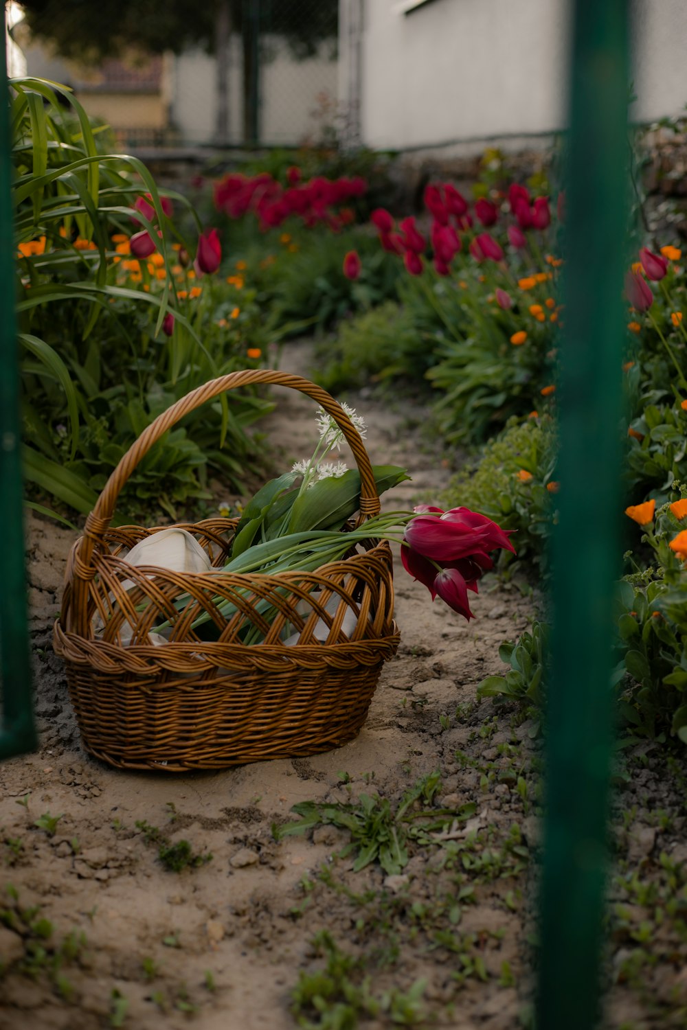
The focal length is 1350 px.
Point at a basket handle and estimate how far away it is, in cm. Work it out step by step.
Location: (192, 404)
Opposite edges: (86, 517), (342, 408)
Span in pixels = sqrt((342 - 86)**2 + (517 - 408)**2) = 278 px
Actual span ~ 30.2 cm
Depth = focal length * actual span / span in pixels = 1350 * 30.2 / 278 = 146.7 cm
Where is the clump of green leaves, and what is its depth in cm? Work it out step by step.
Location: (378, 824)
Opposite edges: (273, 832), (472, 811)
Span in pixels = sqrt((472 - 273)**2 + (832 - 811)**2) = 200 px
Actual span ~ 21.7 cm
Depth = focal length * actual span / span in pixels = 1350 * 21.7 / 200 = 146.5 cm
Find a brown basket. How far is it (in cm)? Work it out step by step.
Location: (224, 673)
Opposite edges: (69, 685), (390, 574)
Span in pixels = sqrt((390 - 69)**2 + (685 - 574)**2) = 340 px
Actual span ~ 37.6 cm
Depth = focal length * actual span / span in pixels = 1350 * 37.6 / 340 = 149.3 cm
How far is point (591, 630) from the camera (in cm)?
102.8
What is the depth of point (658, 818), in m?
1.39
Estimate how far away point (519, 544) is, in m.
2.06
